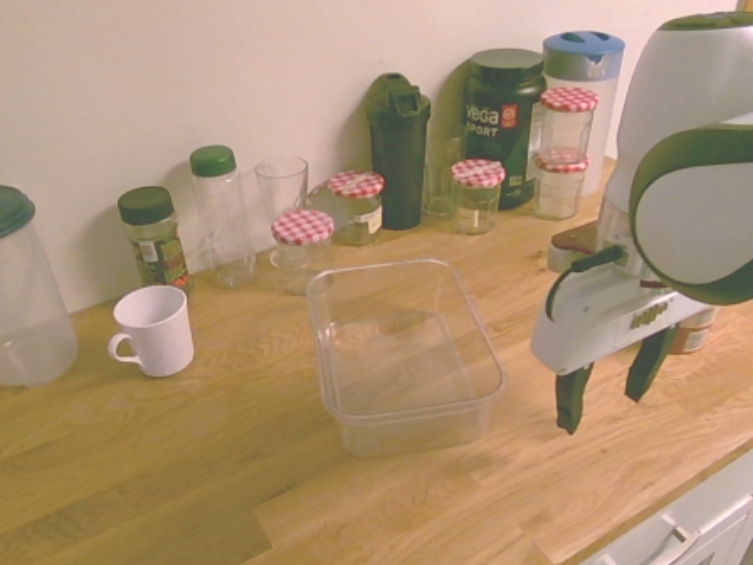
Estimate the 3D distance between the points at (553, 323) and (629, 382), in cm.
18.9
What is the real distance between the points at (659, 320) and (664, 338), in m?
0.046
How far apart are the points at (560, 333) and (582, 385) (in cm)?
8.5
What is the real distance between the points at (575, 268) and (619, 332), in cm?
8.7
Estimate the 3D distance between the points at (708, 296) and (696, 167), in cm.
7.6
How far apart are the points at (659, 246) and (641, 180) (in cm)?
4.4
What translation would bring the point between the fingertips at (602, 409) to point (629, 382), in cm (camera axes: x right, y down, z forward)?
3.2, -2.4, 1.4
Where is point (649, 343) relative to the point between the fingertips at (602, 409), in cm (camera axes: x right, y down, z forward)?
3.5, -6.4, -2.2
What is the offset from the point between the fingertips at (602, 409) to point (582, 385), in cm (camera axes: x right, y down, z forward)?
-4.2, -2.9, -6.7
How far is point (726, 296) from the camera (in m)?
0.371
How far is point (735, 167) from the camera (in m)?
0.337
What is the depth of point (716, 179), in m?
0.344
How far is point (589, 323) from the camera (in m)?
0.513
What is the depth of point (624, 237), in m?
0.498
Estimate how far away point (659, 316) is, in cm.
56.2
